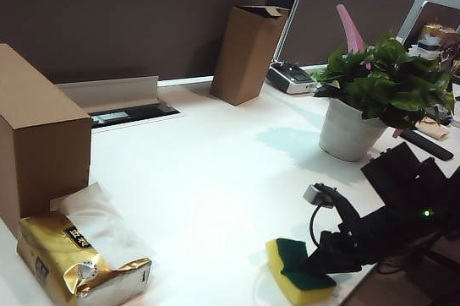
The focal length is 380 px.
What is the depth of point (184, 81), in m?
1.14
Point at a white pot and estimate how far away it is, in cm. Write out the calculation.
Position in the image: (347, 136)
Edge pixels: (324, 122), (372, 145)
Size in the image = √((372 − 324)² + (145 − 122)²) = 53 px
Actual size ≈ 12.7 cm
Distance = focal length × actual size ÷ size in the image = 380 × 12.7 ÷ 53 = 91.1 cm
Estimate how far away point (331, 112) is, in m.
0.93
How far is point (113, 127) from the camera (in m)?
0.82
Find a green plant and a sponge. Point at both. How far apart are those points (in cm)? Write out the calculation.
Green plant: pixel (391, 85), depth ≈ 80.1 cm
Sponge: pixel (304, 288), depth ≈ 52.3 cm
Gap in the image plane ≈ 44.0 cm
Depth gap = 80.1 − 52.3 = 27.8 cm
Straight-line distance = √(gap in the image plane² + depth gap²) = √(44.0² + 27.8²) = 52.0 cm
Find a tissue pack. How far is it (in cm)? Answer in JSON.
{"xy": [81, 284], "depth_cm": 40.4}
